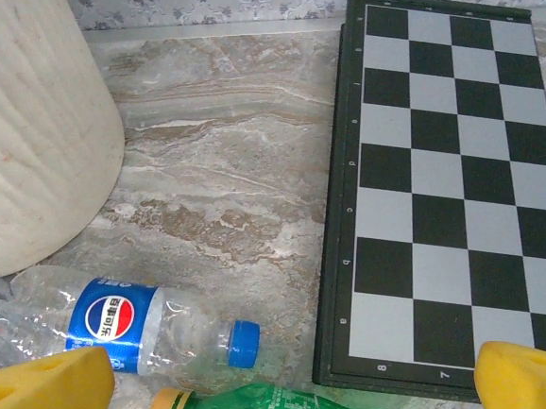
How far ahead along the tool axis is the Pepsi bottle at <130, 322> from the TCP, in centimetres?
10.1
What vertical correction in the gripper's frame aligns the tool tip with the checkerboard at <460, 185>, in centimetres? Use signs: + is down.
2.1
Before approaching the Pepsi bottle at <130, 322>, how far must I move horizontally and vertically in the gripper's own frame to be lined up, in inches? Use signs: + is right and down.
-3.7, 2.9
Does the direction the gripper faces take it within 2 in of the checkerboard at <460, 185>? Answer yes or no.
no
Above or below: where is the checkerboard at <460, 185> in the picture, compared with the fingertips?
above
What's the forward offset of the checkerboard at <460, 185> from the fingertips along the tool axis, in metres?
0.194
